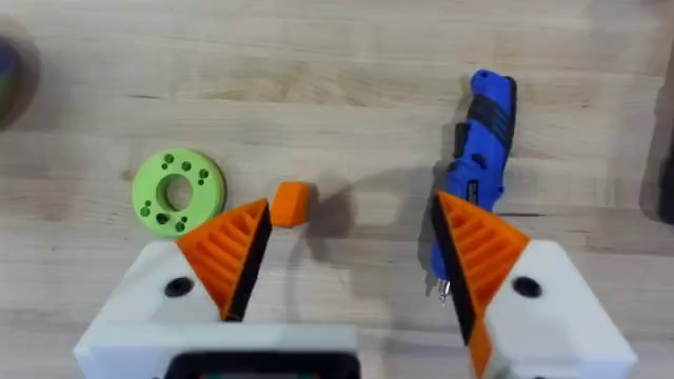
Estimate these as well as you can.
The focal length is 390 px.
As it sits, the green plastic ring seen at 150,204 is 2.1cm tall.
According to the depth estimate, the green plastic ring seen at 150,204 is 38.8cm from the camera.
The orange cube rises 8.7cm from the work surface.
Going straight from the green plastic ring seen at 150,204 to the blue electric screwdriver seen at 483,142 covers 33.2cm.
